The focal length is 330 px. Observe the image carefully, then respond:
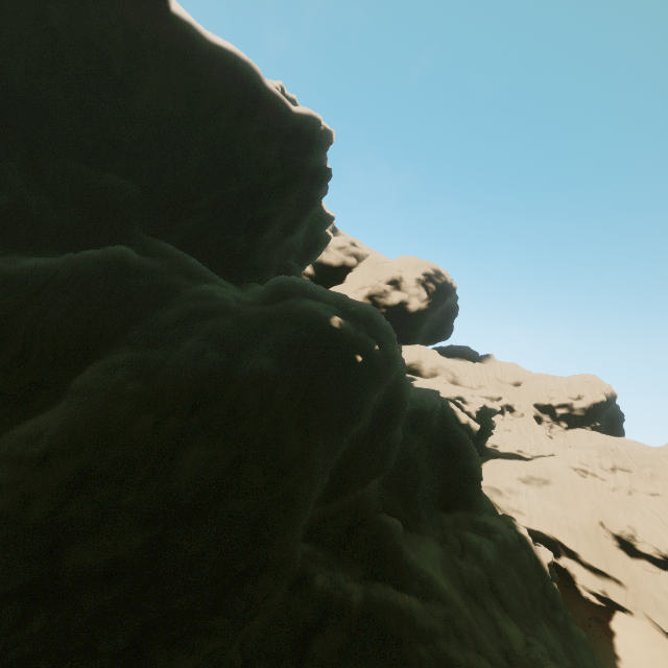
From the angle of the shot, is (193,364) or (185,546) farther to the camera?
(193,364)

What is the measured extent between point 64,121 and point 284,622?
103ft

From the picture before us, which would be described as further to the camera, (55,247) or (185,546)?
(55,247)

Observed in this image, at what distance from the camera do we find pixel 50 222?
21.8m

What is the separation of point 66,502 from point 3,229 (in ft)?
63.2

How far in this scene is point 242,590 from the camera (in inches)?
496

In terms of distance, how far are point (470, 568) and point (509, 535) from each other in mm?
7533

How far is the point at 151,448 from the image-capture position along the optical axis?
12.1 m

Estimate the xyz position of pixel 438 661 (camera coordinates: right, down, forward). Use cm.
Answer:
(459, 1431, 1461)

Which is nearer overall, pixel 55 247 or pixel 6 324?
pixel 6 324

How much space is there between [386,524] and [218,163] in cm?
2877

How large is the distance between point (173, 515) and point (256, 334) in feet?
26.8

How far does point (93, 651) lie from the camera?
1151 cm

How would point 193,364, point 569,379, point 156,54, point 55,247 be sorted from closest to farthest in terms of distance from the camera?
point 193,364
point 55,247
point 156,54
point 569,379

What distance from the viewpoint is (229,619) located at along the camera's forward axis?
41.4 ft

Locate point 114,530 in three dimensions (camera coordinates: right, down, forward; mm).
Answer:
(-7251, 6493, 11023)

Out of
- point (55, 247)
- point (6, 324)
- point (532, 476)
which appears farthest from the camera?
point (532, 476)

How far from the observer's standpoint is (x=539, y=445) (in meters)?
55.7

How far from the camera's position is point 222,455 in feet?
40.5

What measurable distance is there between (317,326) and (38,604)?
14.1m

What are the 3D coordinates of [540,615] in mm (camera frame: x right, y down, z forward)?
(13559, 18502, 21969)

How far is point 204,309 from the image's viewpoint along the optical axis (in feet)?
57.5

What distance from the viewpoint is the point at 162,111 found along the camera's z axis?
25016 mm
